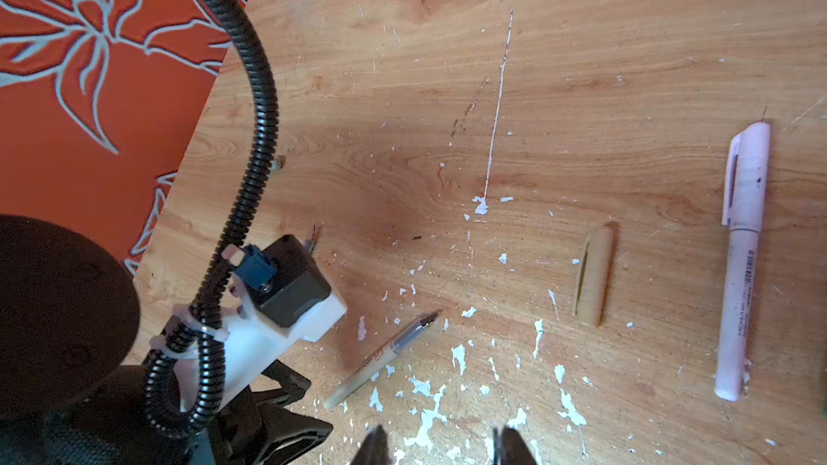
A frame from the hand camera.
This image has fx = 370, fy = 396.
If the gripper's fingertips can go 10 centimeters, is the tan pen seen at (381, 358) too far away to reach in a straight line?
yes
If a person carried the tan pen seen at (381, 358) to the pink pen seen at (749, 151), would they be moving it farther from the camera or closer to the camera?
closer
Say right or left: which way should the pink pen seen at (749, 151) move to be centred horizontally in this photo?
left
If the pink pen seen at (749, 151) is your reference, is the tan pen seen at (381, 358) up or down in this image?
down
